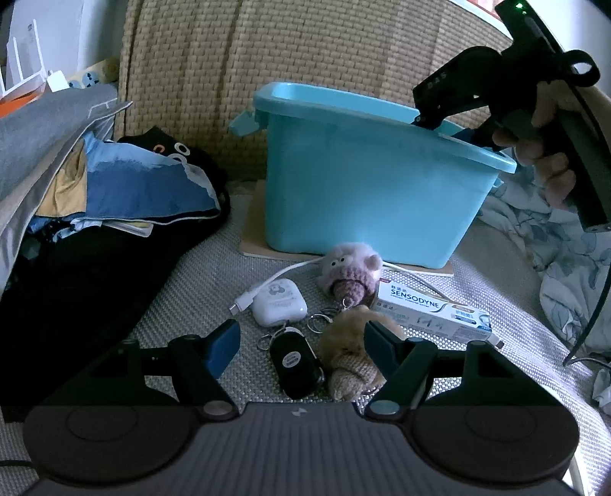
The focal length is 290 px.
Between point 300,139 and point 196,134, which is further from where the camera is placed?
point 196,134

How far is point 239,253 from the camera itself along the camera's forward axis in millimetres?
289

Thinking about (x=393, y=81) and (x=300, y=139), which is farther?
(x=393, y=81)

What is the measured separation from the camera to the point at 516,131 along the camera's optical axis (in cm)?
16.4

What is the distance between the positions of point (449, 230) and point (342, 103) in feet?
0.684

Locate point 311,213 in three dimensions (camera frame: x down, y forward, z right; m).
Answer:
(-0.039, 0.263, 0.009)

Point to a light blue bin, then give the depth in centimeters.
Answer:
[367,183], 23.9 centimeters

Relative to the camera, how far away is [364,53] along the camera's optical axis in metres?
0.372

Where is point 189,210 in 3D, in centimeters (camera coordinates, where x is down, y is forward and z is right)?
(-4.6, 27.2, -11.3)

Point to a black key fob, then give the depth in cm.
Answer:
(294, 363), 17.7 cm

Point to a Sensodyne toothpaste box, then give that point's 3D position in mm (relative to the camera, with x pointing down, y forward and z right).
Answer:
[434,311], at (48, 225, 114)

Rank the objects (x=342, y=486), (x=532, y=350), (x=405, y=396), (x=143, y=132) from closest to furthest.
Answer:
(x=342, y=486) < (x=405, y=396) < (x=532, y=350) < (x=143, y=132)

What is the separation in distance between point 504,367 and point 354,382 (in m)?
0.111

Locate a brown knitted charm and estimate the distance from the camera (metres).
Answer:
(353, 361), 0.167 metres

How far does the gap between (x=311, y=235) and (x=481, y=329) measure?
0.188 m

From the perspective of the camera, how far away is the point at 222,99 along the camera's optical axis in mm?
386

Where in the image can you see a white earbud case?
[280,302]

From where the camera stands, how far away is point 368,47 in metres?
0.367

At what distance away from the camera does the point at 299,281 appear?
0.864ft

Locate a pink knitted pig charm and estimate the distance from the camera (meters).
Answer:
(349,273), 0.227 meters

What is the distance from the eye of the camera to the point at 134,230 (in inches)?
9.28

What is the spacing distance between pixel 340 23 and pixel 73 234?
46.5 cm

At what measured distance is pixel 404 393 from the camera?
66mm
